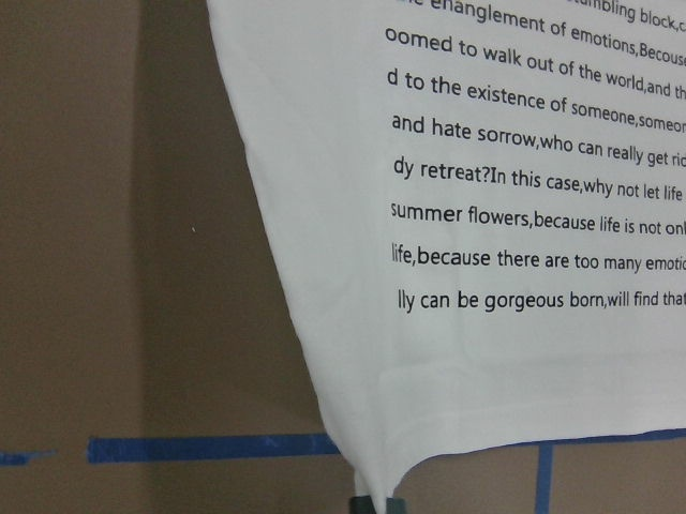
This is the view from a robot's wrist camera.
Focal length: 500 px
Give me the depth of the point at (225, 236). 9 inches
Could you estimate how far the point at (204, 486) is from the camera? 8 inches
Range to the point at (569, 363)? 10 inches
